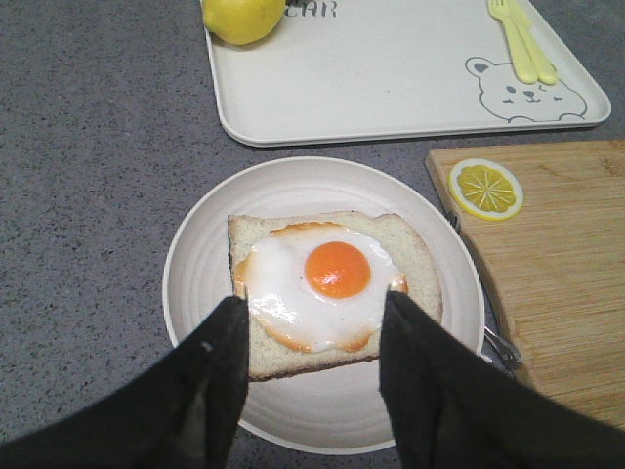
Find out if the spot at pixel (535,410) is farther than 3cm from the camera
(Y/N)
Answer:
Y
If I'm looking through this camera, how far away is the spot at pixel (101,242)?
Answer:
31.7cm
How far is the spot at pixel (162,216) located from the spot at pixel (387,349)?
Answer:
25.9cm
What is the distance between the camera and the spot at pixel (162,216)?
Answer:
33.6cm
